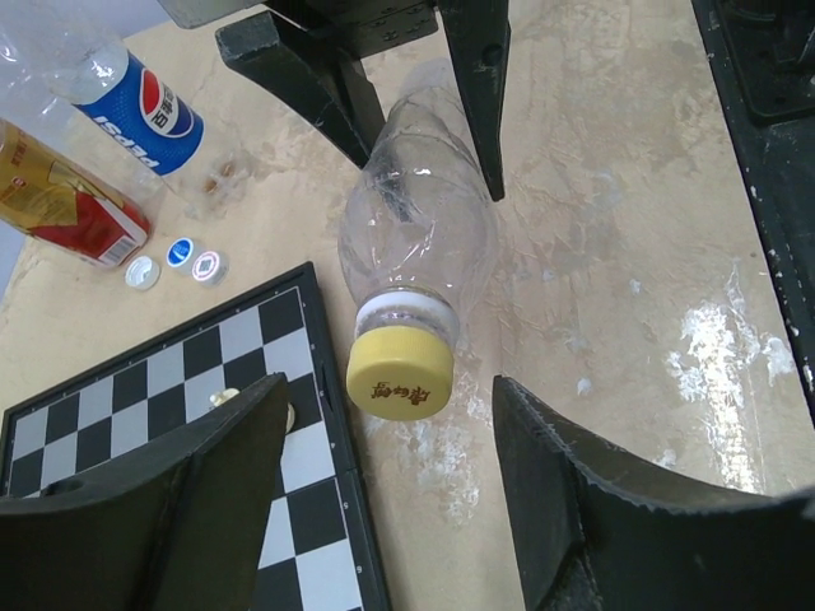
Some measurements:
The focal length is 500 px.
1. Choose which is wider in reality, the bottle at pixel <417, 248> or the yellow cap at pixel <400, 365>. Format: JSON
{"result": "bottle"}
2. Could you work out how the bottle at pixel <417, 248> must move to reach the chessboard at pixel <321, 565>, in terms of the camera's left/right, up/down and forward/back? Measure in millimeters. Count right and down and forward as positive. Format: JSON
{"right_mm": -55, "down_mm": 166, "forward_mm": 131}
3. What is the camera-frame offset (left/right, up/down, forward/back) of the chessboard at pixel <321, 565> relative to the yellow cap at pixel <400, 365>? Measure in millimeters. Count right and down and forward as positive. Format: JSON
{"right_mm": -50, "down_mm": 133, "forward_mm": 154}
